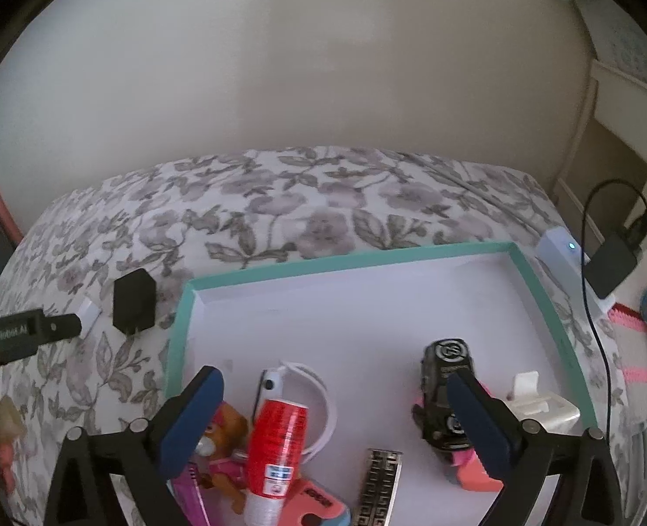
Quick one: depth of the teal-rimmed white tray at pixel 350,259, in cm?
20.1 cm

What is the Euclidean distance between the black adapter at pixel 134,305 and the patterned metal bar at pixel 378,493, in cm?
23.0 cm

How much distance separates the camera from the black adapter at pixel 134,305, in cm?
19.0 cm

Between the white plug at pixel 542,408 and the teal-rimmed white tray at pixel 350,259, what's the distance, in cm?
17.2 cm

What's the distance from my viewpoint to the patterned metal bar at pixel 378,493, in cm?
10.2 cm

Checking: how far is the white plug at pixel 542,408 from my camera right now, in cm?
10.4 cm

Pick the farther one: pixel 370,85 or pixel 246,465.
pixel 370,85

